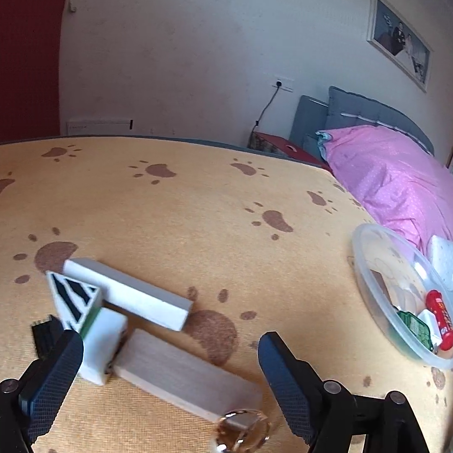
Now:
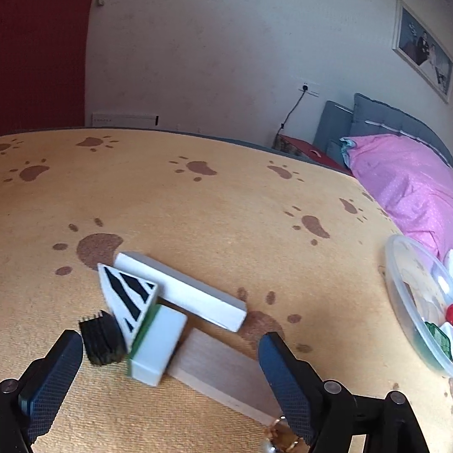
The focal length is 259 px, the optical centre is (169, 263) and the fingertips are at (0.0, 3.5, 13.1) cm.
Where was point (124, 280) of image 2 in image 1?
[69, 285]
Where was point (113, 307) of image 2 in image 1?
[59, 312]
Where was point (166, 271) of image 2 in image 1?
[111, 274]
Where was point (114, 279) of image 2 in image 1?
[60, 285]
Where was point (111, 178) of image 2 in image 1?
[71, 187]
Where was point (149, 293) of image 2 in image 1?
[91, 296]
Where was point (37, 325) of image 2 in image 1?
out of view
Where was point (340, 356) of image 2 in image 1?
[300, 352]
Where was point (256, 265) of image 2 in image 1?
[209, 263]
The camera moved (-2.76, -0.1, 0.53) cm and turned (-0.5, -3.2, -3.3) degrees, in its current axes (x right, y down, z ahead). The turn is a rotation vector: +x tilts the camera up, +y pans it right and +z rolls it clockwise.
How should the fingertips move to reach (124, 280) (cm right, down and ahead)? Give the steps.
Same point in image 1: (69, 285)
Lens distortion: too large to triangulate
Estimated depth: about 14.9 cm
Right of the camera = (x - centre x) * depth / focal length = (124 - 169) * 14.9 / 259 = -2.6 cm
Down from the camera = (y - centre y) * depth / focal length = (280 - 263) * 14.9 / 259 = 1.0 cm
Offset = (right, down, depth) - fingertips = (-2.6, 1.0, 14.9) - (0.0, 3.5, 13.1) = (-2.6, -2.5, 1.8) cm
Between the fingers? no
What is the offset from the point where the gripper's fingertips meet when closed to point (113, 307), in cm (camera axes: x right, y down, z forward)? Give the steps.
Same point in image 1: (59, 312)
Lens distortion: too large to triangulate
Estimated depth: about 14.1 cm
Right of the camera: about -3.2 cm
Down from the camera: about 2.5 cm
Offset = (right, down, depth) - fingertips = (-3.2, 2.5, 14.1) - (0.0, 3.5, 13.1) = (-3.2, -1.0, 1.0) cm
Between the fingers? maybe
